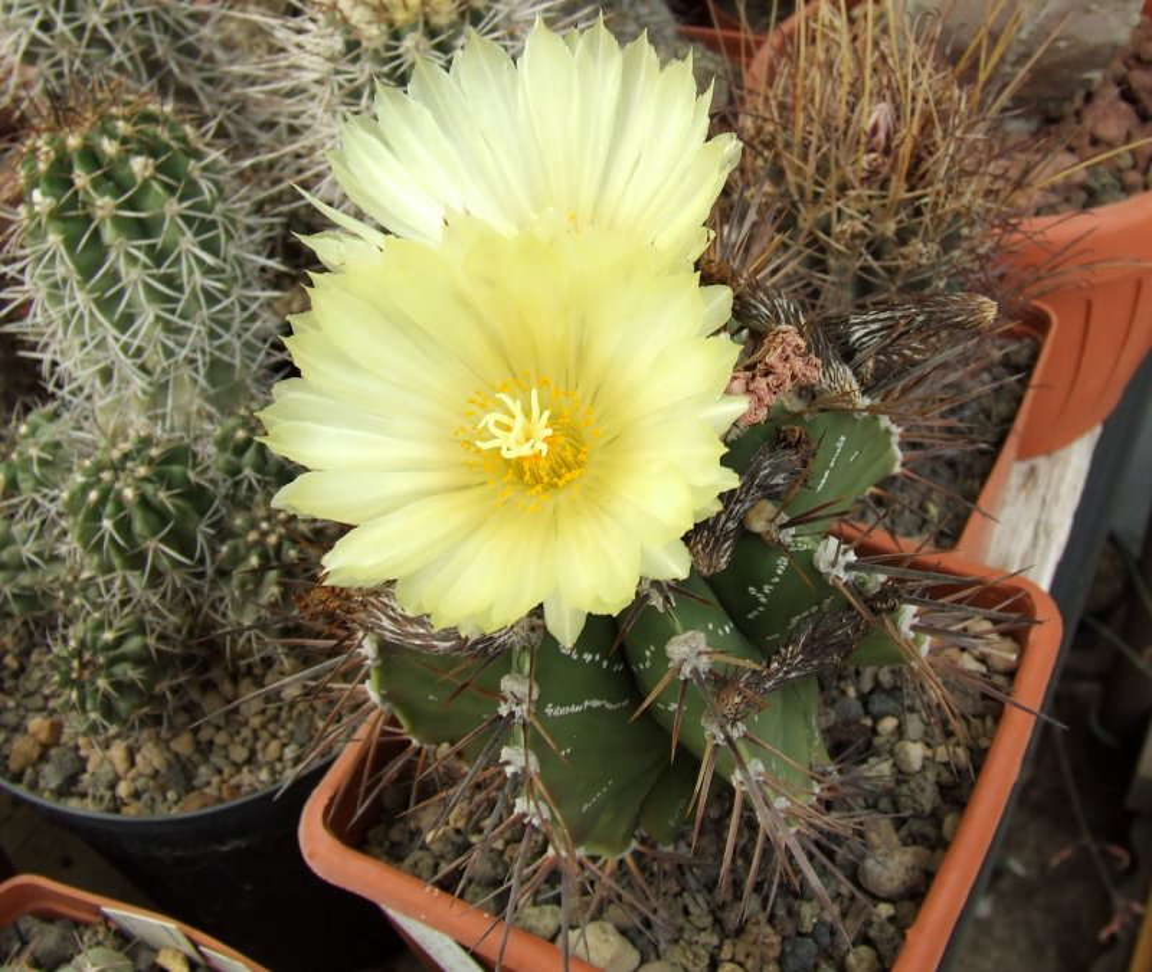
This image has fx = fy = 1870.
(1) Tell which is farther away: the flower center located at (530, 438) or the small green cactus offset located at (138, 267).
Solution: the small green cactus offset
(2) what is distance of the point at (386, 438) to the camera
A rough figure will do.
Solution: 0.27m
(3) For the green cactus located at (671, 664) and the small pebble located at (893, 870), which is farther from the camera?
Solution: the small pebble
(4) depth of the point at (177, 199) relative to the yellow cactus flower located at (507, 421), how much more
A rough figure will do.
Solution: 0.14m
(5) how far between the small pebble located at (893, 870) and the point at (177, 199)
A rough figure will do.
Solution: 0.21m
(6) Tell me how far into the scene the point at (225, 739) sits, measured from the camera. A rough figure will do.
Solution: 0.43m
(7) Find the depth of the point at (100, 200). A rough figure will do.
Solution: 0.40m
